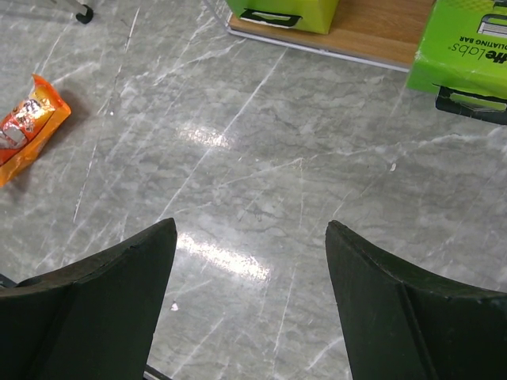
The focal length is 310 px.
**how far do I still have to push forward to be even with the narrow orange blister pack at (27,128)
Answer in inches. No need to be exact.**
It's 9in.

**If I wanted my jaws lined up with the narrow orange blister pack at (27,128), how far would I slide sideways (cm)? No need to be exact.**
Roughly 29cm to the left for the narrow orange blister pack at (27,128).

